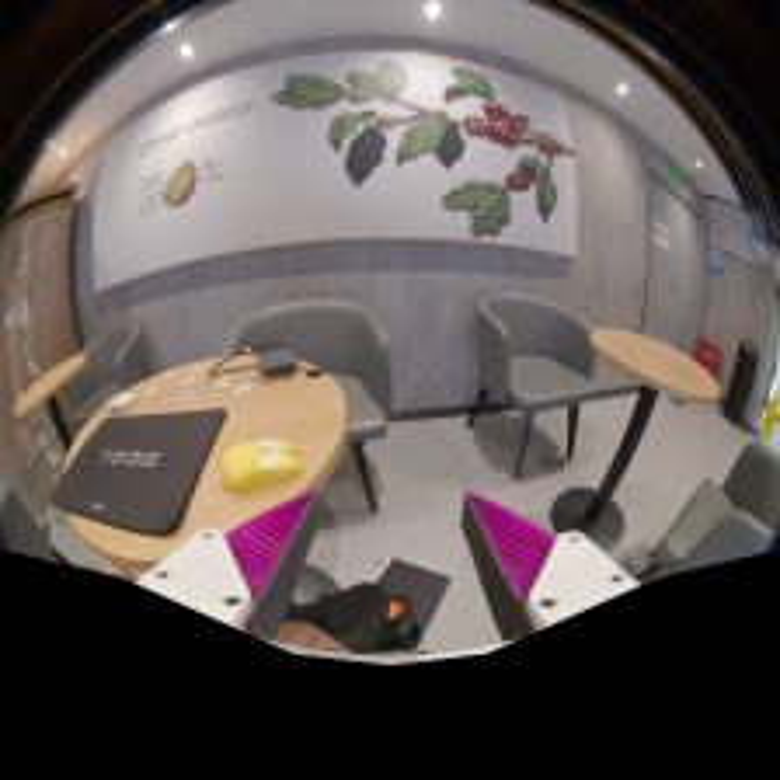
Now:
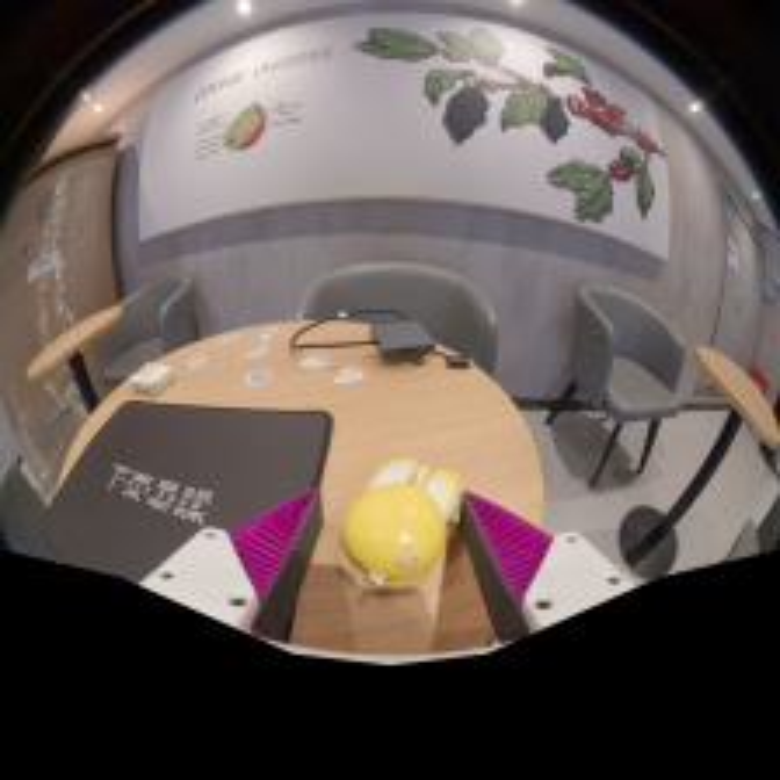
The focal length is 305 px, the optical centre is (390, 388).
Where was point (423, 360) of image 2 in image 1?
[290, 374]
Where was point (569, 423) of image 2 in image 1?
[491, 423]
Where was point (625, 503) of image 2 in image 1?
[554, 487]
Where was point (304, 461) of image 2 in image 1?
[207, 433]
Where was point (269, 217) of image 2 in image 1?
[202, 268]
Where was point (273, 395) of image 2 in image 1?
[196, 404]
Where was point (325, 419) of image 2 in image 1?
[221, 413]
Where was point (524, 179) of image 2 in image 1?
[418, 208]
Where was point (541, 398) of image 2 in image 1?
[460, 405]
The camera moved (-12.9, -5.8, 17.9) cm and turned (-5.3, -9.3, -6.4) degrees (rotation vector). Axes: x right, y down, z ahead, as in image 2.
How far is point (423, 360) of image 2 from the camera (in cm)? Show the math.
Match in image 1: (290, 374)
Lens distortion: small
Corrected for the turn = (290, 374) rotated by (5.3, 9.3, 6.4) degrees = (345, 339)
Shift in x = 345 − 423 = -78 px
Pixels from centre = 345 − 390 = -45 px
Depth = (focal length × move right − pixels from centre × move ahead) ÷ shift = (305 × (-12.9) − (-45) × 17.9) ÷ (-78) = (-3934.5 − (-805.5)) ÷ (-78) = -3129 ÷ (-78) = 40.1 cm
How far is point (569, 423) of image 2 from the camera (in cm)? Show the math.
Match in image 1: (491, 423)
Lens distortion: too large to triangulate
Estimated depth ≈ 152.1 cm
